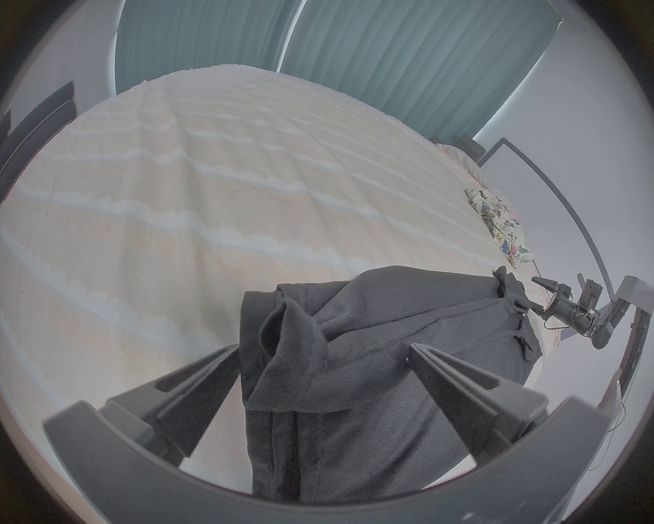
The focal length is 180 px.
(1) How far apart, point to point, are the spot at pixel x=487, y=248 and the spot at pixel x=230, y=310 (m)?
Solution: Around 0.534 meters, point to point.
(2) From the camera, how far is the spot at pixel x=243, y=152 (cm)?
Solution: Looks like 17.6 centimeters.
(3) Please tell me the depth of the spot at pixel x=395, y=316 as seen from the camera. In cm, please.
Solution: It's 11.6 centimeters away.
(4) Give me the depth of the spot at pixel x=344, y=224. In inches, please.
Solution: That's 6.9 inches.
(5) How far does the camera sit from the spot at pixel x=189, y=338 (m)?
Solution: I'd estimate 0.081 meters.
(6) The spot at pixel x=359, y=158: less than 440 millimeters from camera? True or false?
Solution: true
